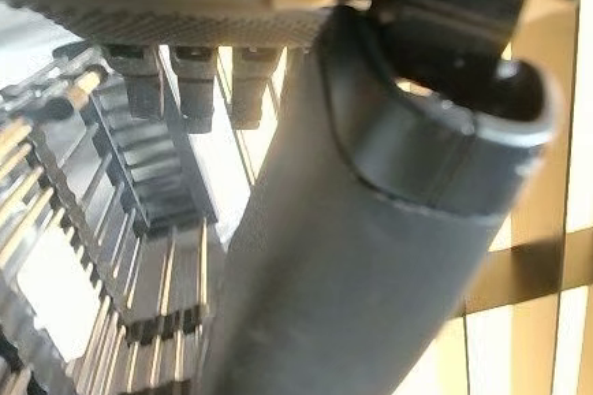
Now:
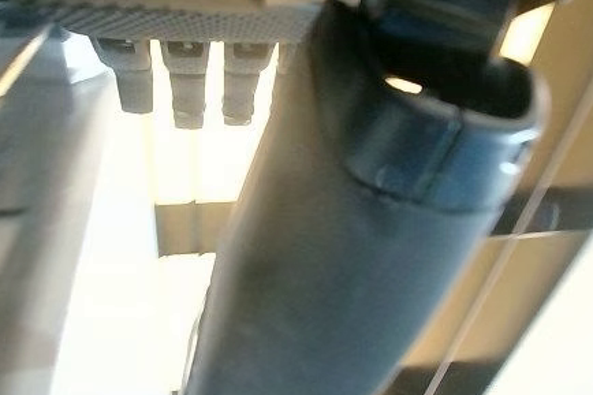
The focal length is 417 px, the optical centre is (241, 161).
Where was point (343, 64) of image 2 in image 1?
on the gripper
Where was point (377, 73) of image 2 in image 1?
on the gripper
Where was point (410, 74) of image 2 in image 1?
on the gripper
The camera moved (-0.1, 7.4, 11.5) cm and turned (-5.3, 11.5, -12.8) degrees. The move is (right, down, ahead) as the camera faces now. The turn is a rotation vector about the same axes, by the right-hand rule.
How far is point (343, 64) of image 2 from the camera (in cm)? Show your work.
Match in image 1: it moves with the camera, so can't triangulate
Depth ≈ 5.3 cm
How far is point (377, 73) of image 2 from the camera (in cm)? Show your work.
Match in image 1: it moves with the camera, so can't triangulate
Depth ≈ 5.0 cm
